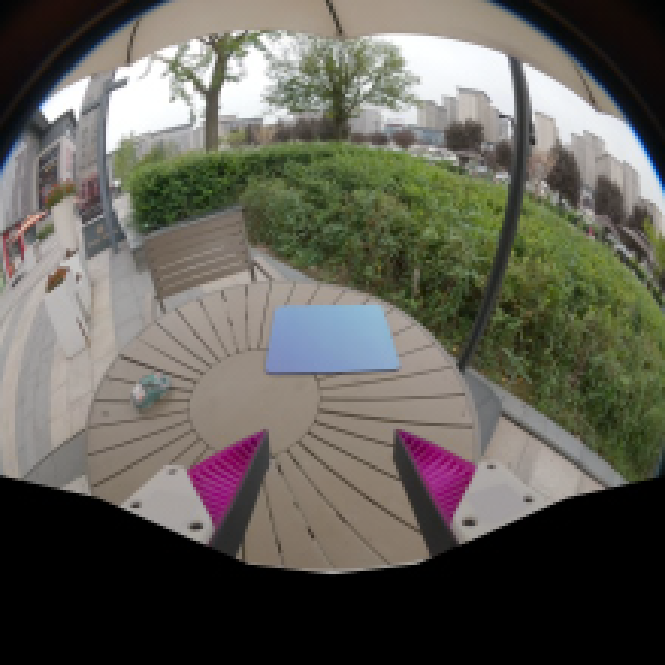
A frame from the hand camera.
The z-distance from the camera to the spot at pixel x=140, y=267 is 2.46 metres.
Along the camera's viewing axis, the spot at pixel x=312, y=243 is 2.40 metres out.
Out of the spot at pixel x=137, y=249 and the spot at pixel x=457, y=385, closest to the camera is the spot at pixel x=457, y=385.
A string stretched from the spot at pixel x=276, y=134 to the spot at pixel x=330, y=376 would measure 6.11 metres.
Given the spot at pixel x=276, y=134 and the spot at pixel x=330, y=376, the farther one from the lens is the spot at pixel x=276, y=134.
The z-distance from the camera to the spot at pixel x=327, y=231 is 2.26 metres.
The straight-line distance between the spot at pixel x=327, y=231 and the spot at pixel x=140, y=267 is 2.26 metres.
